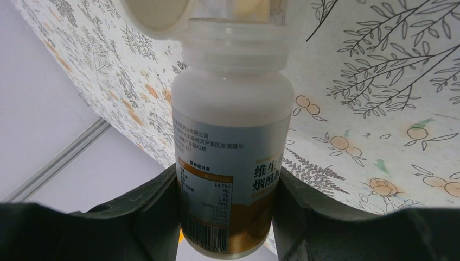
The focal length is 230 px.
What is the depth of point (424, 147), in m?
0.114
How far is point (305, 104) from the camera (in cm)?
14.3
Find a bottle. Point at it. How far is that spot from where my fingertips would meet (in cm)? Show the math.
Where the fingertips would meet: at (227, 162), depth ~ 14.9 cm
Bottle: at (232, 89), depth ~ 7.8 cm
Ahead = object depth - fingertip depth = 7.8 - 14.9 = -7.1 cm
Right of the fingertips ~ 0.3 cm
Down from the fingertips ~ -3.3 cm
Distance = sqrt(ahead**2 + right**2 + down**2) = sqrt((-7.1)**2 + 0.3**2 + (-3.3)**2) = 7.8 cm
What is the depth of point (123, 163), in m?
0.732
